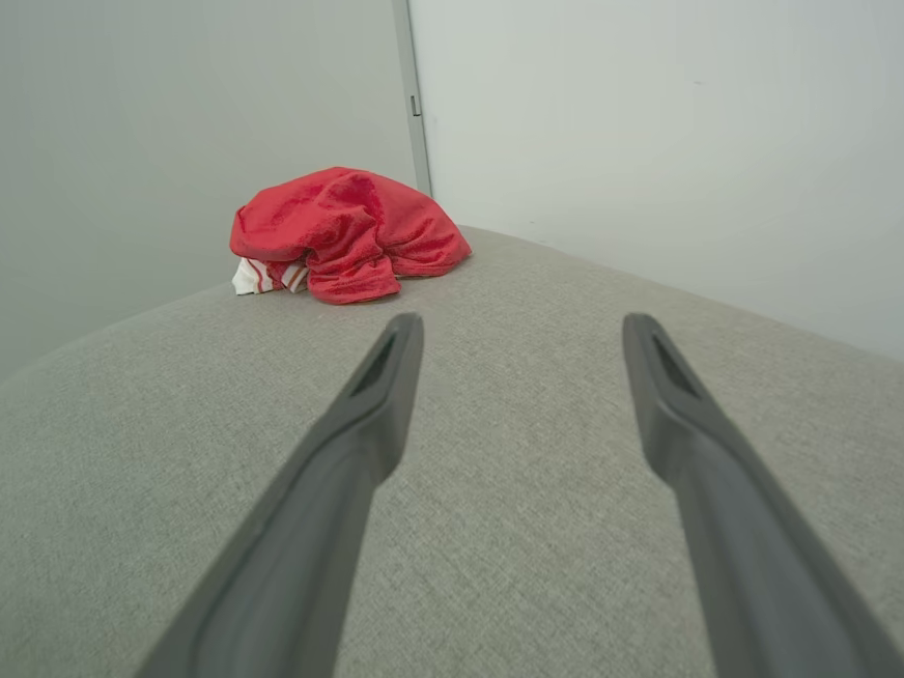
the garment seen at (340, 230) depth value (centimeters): 43.1
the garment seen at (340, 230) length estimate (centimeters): 20.2
